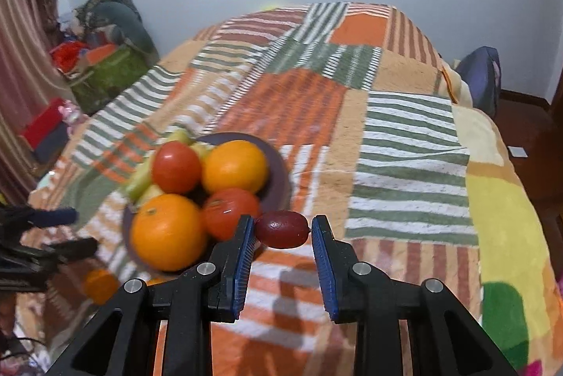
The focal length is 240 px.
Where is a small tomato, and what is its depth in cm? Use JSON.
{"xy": [231, 212], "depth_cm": 17.7}
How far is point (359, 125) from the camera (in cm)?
28.7
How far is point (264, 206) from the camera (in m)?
0.22
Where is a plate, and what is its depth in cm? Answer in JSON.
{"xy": [280, 174], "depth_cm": 23.8}
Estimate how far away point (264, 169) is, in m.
0.23
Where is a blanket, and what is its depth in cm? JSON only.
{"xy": [405, 155], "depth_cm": 24.1}
